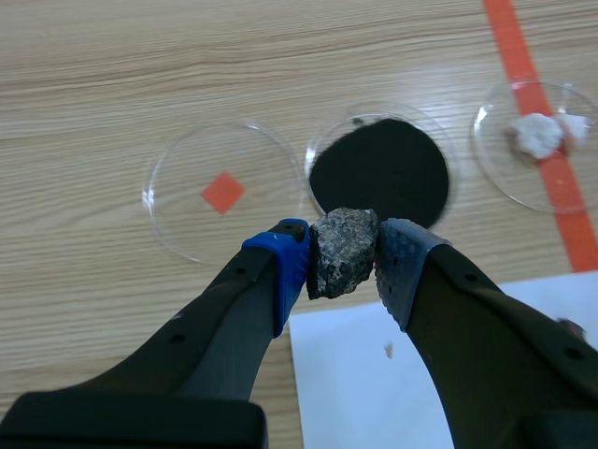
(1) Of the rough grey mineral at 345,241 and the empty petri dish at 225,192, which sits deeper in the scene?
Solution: the empty petri dish
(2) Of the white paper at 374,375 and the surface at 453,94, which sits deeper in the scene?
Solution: the surface at 453,94
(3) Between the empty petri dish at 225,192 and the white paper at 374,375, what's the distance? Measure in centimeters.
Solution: 13.0 cm
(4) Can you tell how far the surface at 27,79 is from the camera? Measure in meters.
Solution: 0.240 m
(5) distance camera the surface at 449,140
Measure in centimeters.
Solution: 22.6 cm
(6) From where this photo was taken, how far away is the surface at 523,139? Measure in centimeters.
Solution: 21.5 cm
